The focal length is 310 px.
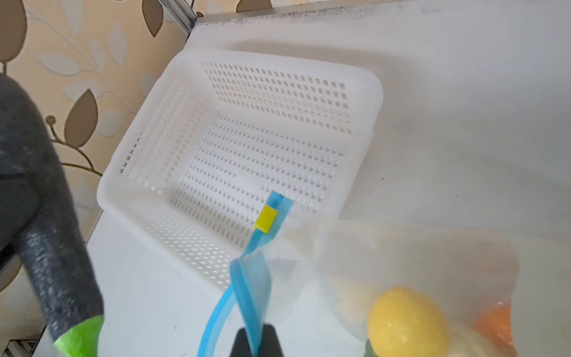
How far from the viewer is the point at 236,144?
1.623ft

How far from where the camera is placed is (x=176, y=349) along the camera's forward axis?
41.2 cm

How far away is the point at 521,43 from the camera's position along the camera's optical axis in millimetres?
387

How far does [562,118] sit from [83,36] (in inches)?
28.66

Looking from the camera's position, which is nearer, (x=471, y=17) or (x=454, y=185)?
(x=454, y=185)

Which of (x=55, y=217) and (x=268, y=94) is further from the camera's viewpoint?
(x=268, y=94)

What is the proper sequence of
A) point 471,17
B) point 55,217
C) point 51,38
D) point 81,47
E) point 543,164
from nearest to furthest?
1. point 55,217
2. point 543,164
3. point 471,17
4. point 51,38
5. point 81,47

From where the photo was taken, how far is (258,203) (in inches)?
17.22

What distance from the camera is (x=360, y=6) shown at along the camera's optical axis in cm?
50.4

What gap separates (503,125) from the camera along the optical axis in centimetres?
36.0

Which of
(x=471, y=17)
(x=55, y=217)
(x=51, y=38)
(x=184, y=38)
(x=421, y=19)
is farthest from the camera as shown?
(x=184, y=38)

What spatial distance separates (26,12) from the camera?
46.7 cm

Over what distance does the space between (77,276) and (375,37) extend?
1.537 feet

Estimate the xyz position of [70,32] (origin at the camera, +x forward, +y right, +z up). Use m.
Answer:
(0.531, -0.403, 0.256)

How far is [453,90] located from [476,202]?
135 millimetres

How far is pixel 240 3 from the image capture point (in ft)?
2.104

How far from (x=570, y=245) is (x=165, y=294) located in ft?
1.531

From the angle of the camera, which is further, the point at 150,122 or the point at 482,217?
the point at 150,122

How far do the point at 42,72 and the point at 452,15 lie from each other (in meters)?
0.661

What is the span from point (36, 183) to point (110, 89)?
559mm

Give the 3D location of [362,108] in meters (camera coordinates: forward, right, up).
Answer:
(0.353, 0.083, 0.074)

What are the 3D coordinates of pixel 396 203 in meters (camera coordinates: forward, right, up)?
(0.373, 0.125, -0.025)

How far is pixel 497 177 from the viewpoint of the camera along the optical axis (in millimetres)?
345
